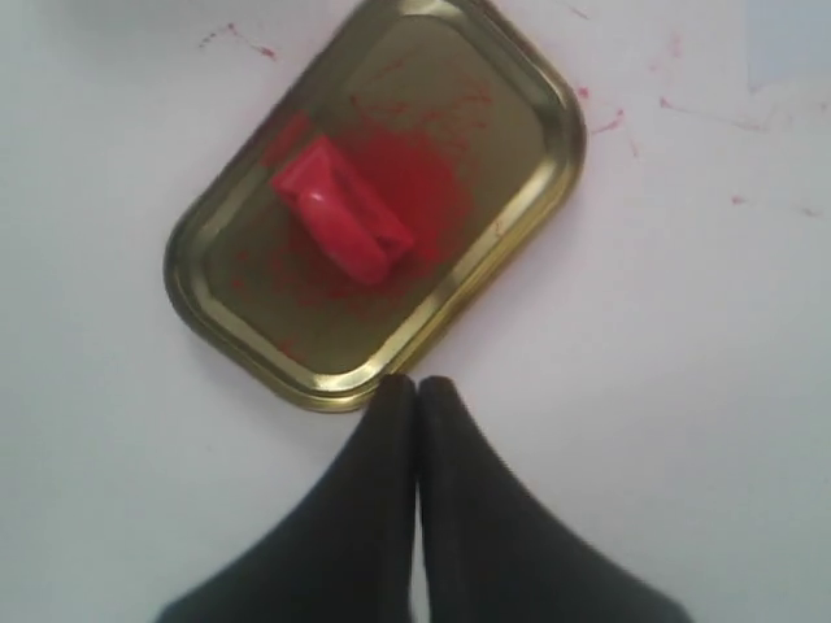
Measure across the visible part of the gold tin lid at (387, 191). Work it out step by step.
Actual size ≈ 13.9 cm
Opposite edges: (243, 365), (518, 35)
Size in pixels = √((518 − 243)² + (365 − 35)²) = 430 px
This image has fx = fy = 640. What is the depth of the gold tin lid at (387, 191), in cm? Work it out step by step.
Distance = focal length × actual size ÷ size in pixels = 640 × 13.9 ÷ 430 = 20.7 cm
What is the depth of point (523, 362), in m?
0.233
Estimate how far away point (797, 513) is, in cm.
26.2
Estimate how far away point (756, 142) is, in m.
0.225
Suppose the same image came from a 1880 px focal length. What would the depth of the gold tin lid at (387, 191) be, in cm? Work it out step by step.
Distance = focal length × actual size ÷ size in pixels = 1880 × 13.9 ÷ 430 = 60.8 cm
